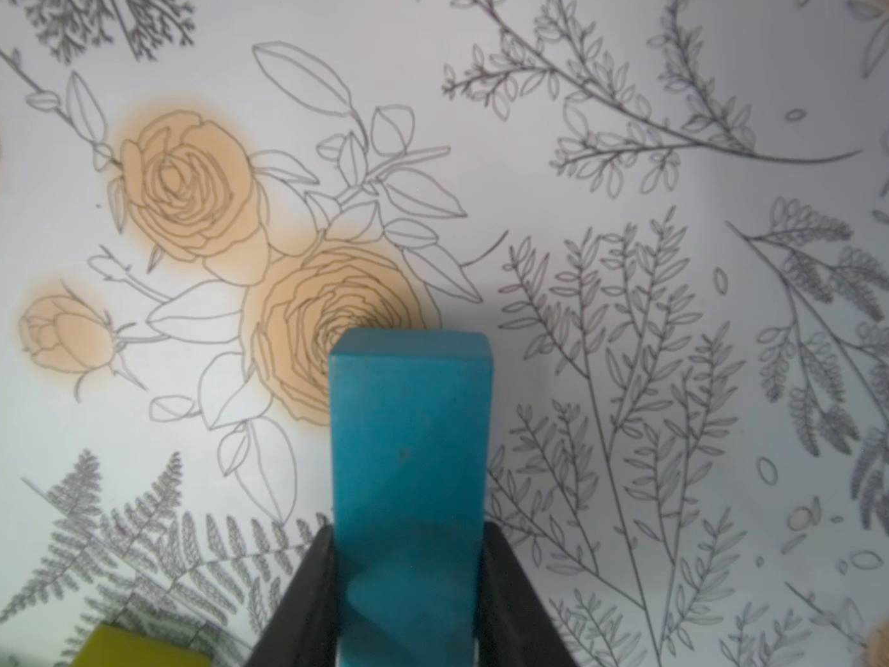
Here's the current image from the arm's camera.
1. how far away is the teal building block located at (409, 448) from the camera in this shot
The teal building block located at (409, 448) is at a depth of 7.7 centimetres.
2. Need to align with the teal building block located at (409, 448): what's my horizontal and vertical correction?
Aligning the claw with the teal building block located at (409, 448) in the tool frame takes 0.1 centimetres to the right and 3.1 centimetres up.
